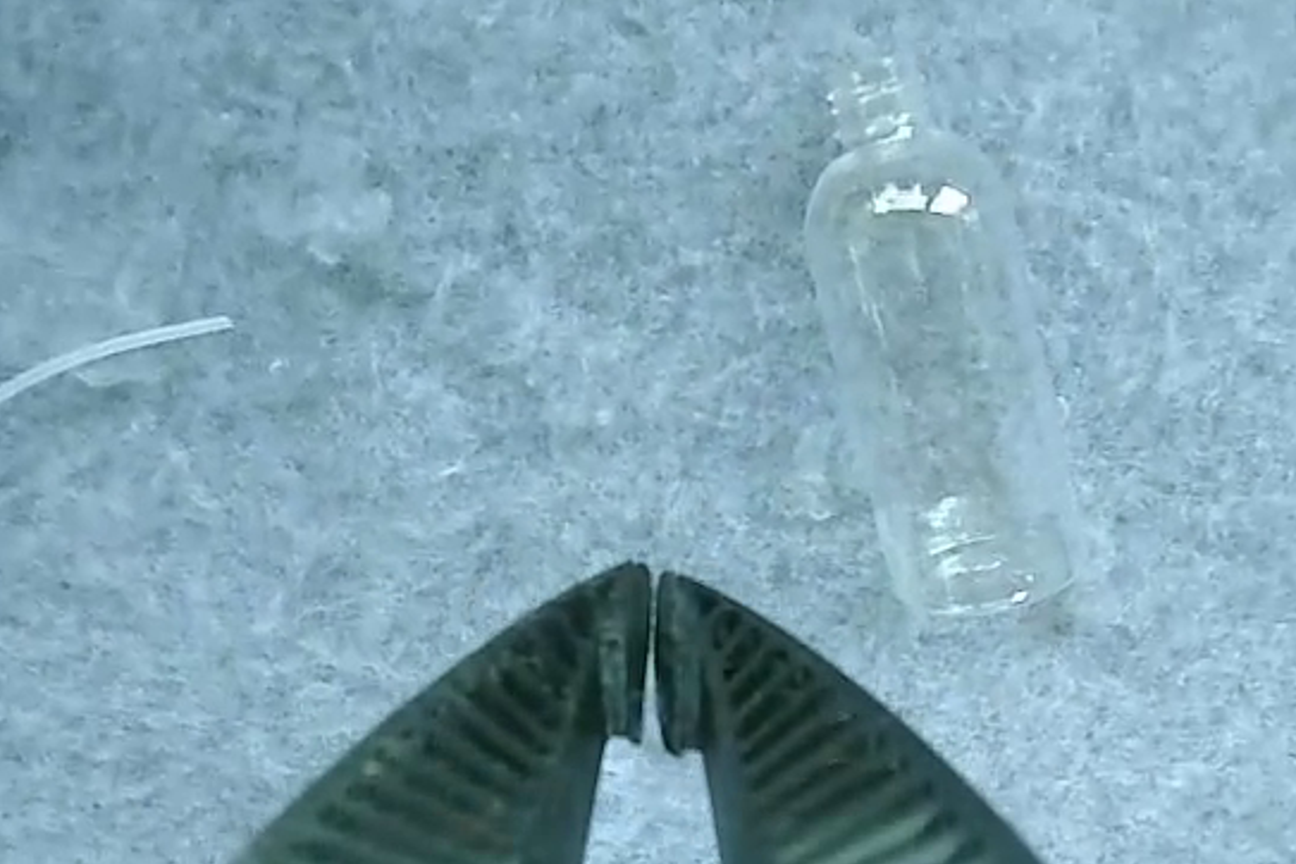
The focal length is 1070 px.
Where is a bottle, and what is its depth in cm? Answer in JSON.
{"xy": [912, 242], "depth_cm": 23.8}
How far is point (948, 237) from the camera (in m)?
0.238
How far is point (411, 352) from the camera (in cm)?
24.2
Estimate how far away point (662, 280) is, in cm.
24.0
